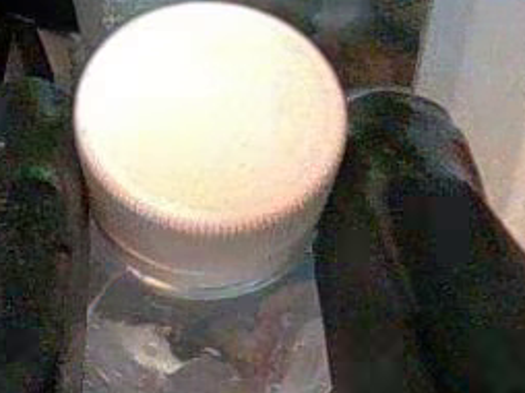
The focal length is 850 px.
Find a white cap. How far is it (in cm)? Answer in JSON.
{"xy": [209, 108], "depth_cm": 8.6}
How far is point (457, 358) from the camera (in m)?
0.060
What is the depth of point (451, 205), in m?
0.073
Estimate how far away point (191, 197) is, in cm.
8.1
